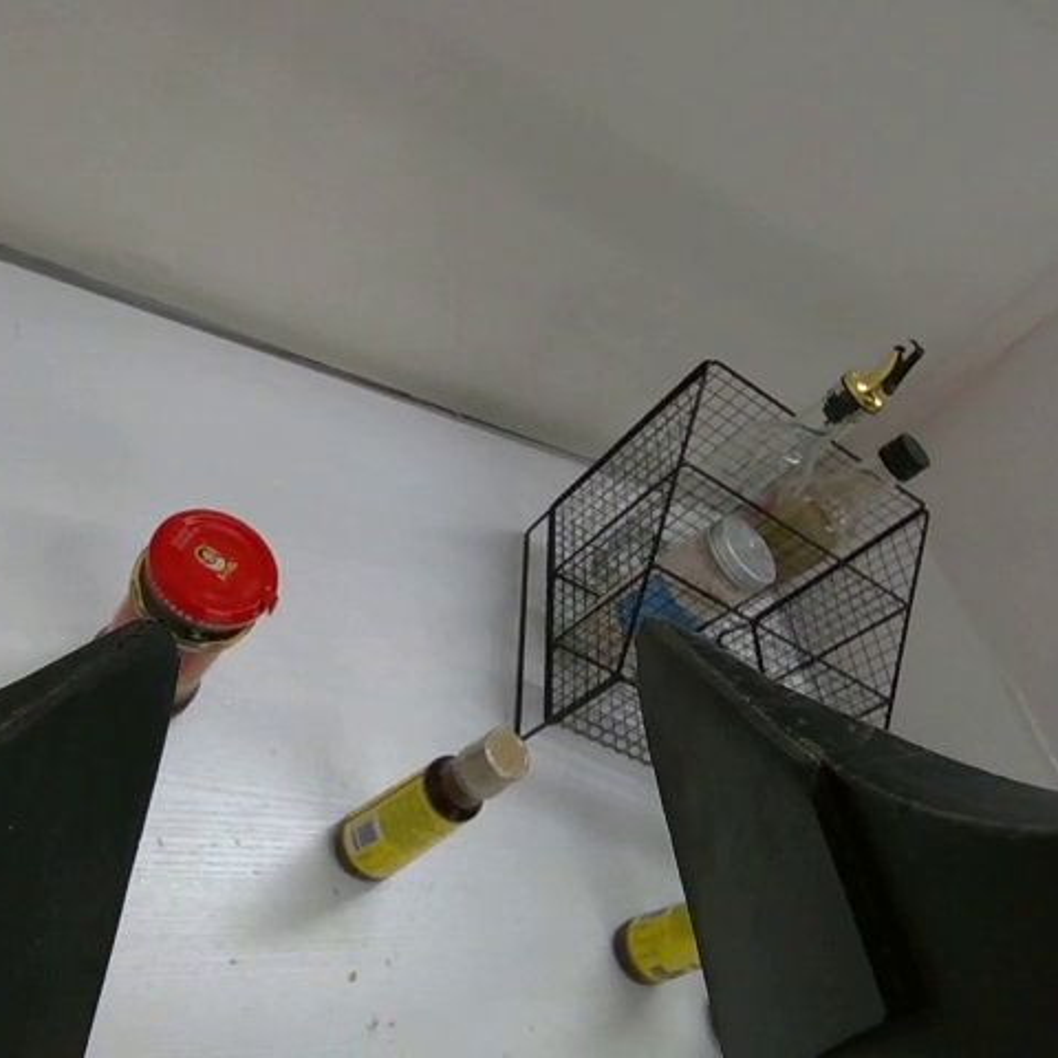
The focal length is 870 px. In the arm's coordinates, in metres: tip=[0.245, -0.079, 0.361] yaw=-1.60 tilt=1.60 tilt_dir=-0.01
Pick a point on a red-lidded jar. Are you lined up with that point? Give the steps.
Red-lidded jar: at (203, 578)
Where the gripper would land if it went straight down: (7, 1033)
Offset right in the picture ≈ 0.013 m
Offset up in the picture ≈ 0.168 m
Picture right, in the arm's axes = (cos(yaw), sin(yaw)) = (cos(-1.60), sin(-1.60)) = (-0.029, -1.000)
Picture up, in the arm's axes = (-sin(yaw), cos(yaw)) = (1.000, -0.029)
Move = offset right · picture right + offset up · picture up = 0.013 · (-0.029, -1.000) + 0.168 · (1.000, -0.029) = (0.168, -0.018) m
Goal = tip + move = (0.245, -0.079) + (0.168, -0.018) = (0.413, -0.097) m
Distance to move = √(0.168² + (-0.018)²) = 0.169 m
Lined up (within 0.02 m)? 0.169 ≥ 0.02, so no
